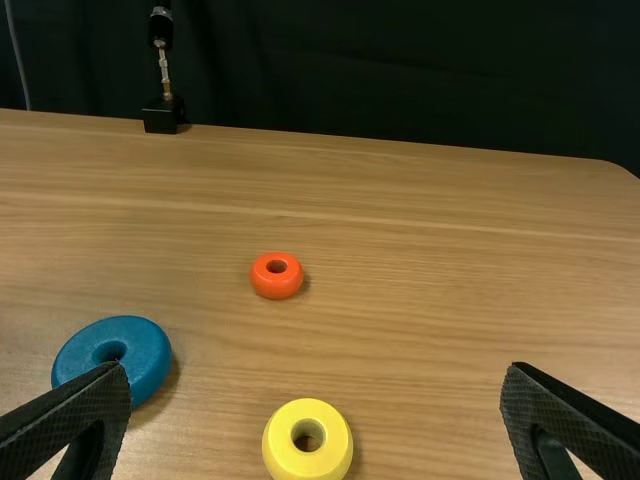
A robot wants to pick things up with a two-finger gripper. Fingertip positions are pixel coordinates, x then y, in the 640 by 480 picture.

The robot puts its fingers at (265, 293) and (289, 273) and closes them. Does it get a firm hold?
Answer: No

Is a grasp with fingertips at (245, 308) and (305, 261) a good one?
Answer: Yes

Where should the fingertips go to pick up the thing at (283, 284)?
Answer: [[237, 281], [314, 283]]

